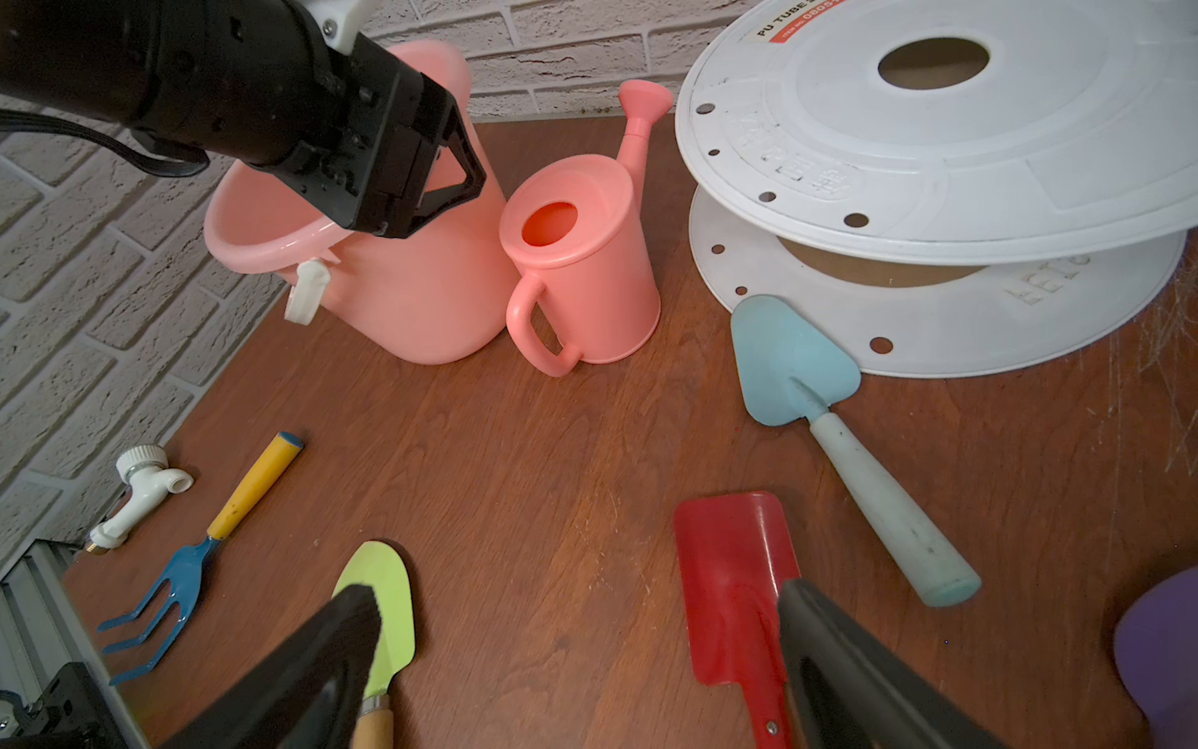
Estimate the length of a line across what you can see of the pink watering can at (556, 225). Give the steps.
Real span ≈ 9.7 cm
Endpoints: (500, 222), (642, 231)
Span in pixels = √((642 - 500)² + (231 - 222)²) = 142 px
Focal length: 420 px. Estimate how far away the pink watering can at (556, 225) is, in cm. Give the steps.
Distance = focal length × real span / span in pixels = 420 × 9.7 / 142 = 28.7 cm
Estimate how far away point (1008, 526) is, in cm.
21.9
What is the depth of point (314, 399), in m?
0.453
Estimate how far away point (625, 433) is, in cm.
31.4
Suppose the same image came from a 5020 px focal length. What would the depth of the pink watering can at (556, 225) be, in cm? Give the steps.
Distance = focal length × real span / span in pixels = 5020 × 9.7 / 142 = 342.9 cm
